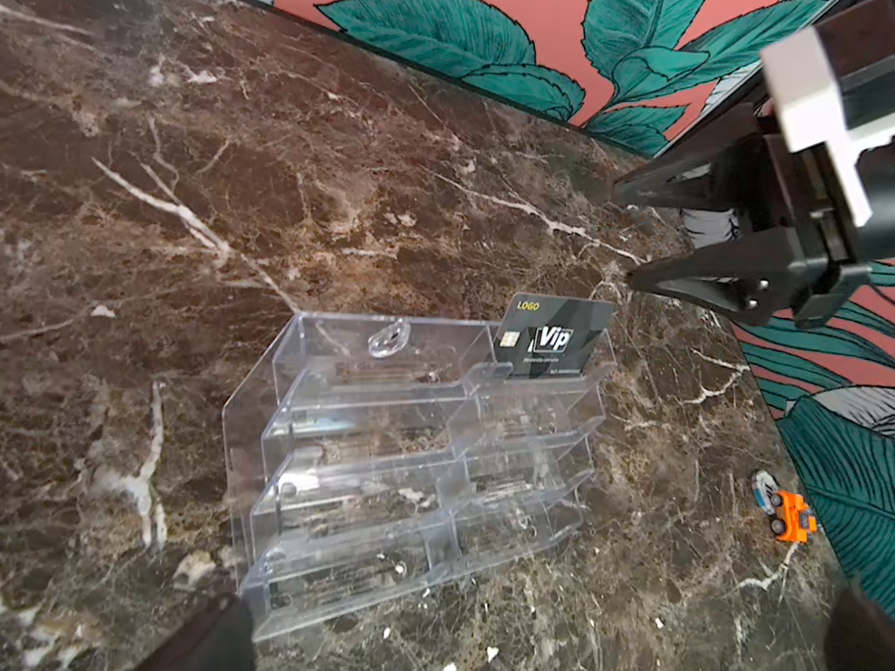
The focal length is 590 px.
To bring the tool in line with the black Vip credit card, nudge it right.
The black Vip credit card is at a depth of 34 centimeters.
